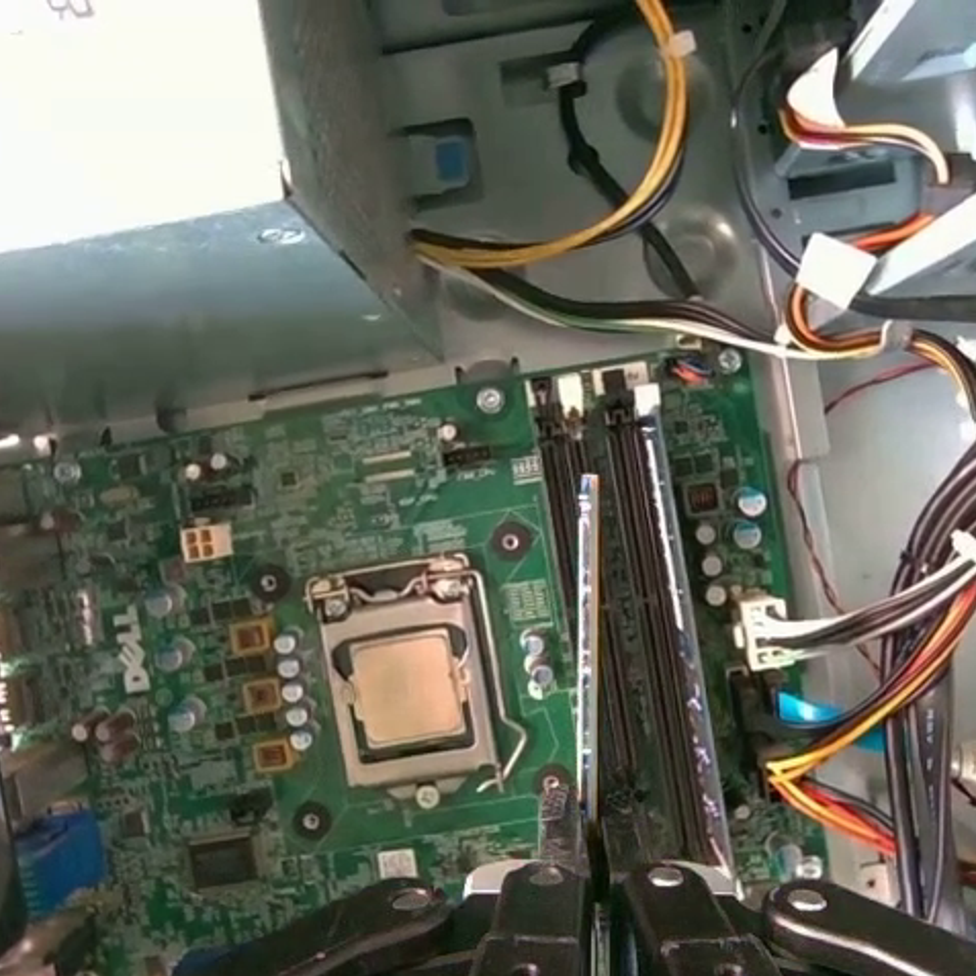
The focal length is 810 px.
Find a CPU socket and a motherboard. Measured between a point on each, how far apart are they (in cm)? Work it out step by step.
CPU socket: pixel (404, 629), depth ≈ 24.4 cm
Motherboard: pixel (293, 639), depth ≈ 24.3 cm
Offset across the image ≈ 3.3 cm
Depth offset = 24.4 - 24.3 = 0.1 cm
Straight-line distance = sqrt(offset across the image^2 + depth offset^2) = sqrt(3.3^2 + 0.1^2) = 3.3 cm
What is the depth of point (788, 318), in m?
0.22
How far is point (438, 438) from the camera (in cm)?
24.9
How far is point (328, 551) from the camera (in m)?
0.25
